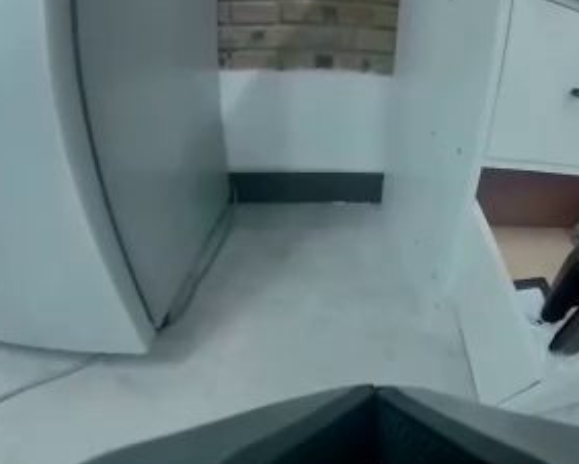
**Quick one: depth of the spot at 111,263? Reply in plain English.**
The spot at 111,263 sits 13 in from the camera.

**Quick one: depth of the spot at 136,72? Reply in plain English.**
The spot at 136,72 sits 15 in from the camera.

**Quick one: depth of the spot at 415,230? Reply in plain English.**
The spot at 415,230 sits 19 in from the camera.

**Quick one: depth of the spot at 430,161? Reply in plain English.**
The spot at 430,161 sits 16 in from the camera.

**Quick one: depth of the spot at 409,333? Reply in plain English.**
The spot at 409,333 sits 17 in from the camera.

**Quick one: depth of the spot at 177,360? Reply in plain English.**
The spot at 177,360 sits 17 in from the camera.

